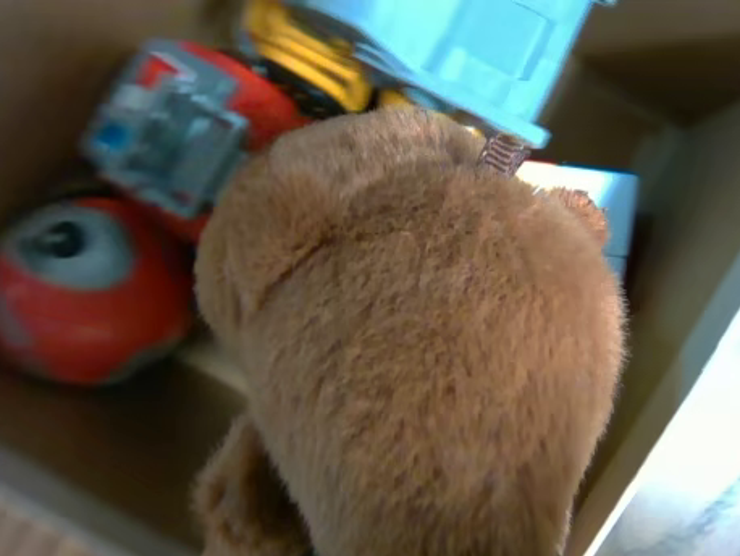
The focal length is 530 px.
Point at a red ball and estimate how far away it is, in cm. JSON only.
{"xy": [84, 296], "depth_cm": 14.9}
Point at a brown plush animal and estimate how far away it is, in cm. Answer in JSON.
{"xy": [411, 299], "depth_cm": 7.1}
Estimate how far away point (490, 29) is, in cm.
13.2
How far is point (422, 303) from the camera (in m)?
0.07
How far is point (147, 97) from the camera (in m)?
0.14
